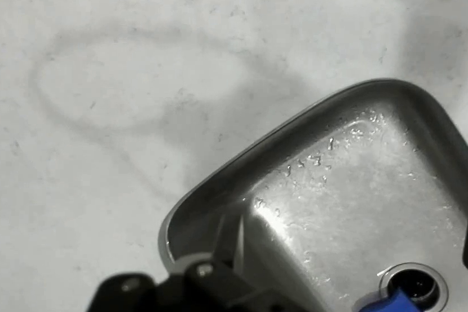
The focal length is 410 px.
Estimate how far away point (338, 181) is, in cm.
72.4
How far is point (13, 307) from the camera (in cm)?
68.0
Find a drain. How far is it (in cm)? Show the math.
Pixel: (413, 277)
Endpoints: (386, 272), (446, 301)
Span in the image = sqrt((446 - 386)^2 + (301 - 272)^2) = 67 px
Actual span ≈ 11.7 cm
Depth = focal length * actual span / span in the image = 410 * 11.7 / 67 = 71.6 cm
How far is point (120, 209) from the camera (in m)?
0.566
